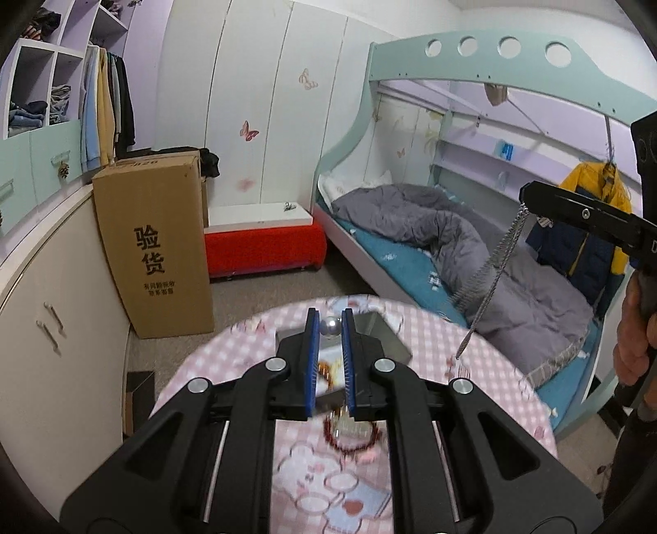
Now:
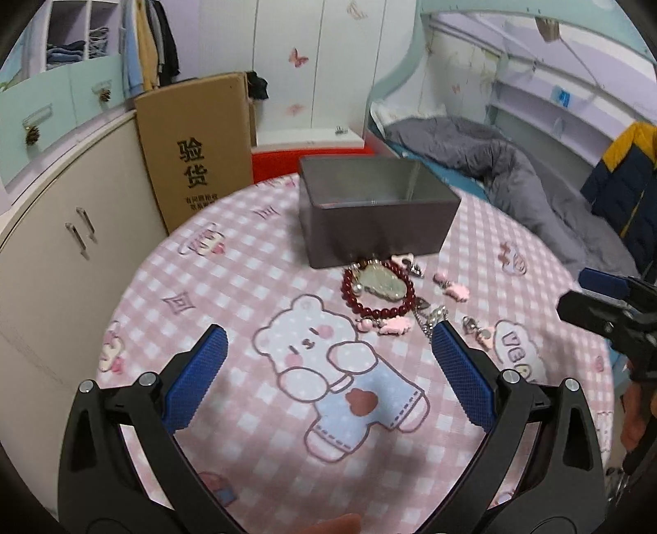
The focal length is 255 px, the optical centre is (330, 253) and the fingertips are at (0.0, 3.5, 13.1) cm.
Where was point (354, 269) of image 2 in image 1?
[331, 419]
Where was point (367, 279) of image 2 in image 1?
[342, 425]
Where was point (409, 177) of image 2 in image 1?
[367, 324]
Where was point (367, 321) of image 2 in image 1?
[347, 458]
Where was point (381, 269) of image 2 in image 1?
[351, 418]
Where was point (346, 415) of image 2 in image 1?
[345, 516]
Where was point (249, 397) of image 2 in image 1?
[279, 518]
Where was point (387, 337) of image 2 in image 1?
[363, 465]
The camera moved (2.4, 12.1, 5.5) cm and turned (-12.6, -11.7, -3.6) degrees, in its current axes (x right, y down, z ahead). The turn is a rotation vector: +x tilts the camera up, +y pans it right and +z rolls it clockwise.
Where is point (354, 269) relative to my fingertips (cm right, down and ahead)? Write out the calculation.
In image 1: (331, 419)
Lens distortion: too large to triangulate
Estimated depth ≈ 22.4 cm
Right of the camera = (x - centre x) * depth / focal length = (354 - 330) * 22.4 / 255 = 2.1 cm
Down from the camera = (y - centre y) * depth / focal length = (269 - 253) * 22.4 / 255 = 1.4 cm
From the fingertips = (right, down, depth) - fingertips = (2.1, 1.4, 22.4) - (0.0, 3.5, 13.1) = (2.1, -2.1, 9.3) cm
If I closed now, would that point be between the fingertips? no
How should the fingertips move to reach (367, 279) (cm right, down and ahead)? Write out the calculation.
In image 1: (342, 425)
Lens distortion: too large to triangulate
Estimated depth ≈ 21.8 cm
Right of the camera = (x - centre x) * depth / focal length = (367 - 330) * 21.8 / 255 = 3.2 cm
Down from the camera = (y - centre y) * depth / focal length = (279 - 253) * 21.8 / 255 = 2.2 cm
From the fingertips = (right, down, depth) - fingertips = (3.2, 2.2, 21.8) - (0.0, 3.5, 13.1) = (3.2, -1.3, 8.7) cm
If I closed now, would that point be between the fingertips? no
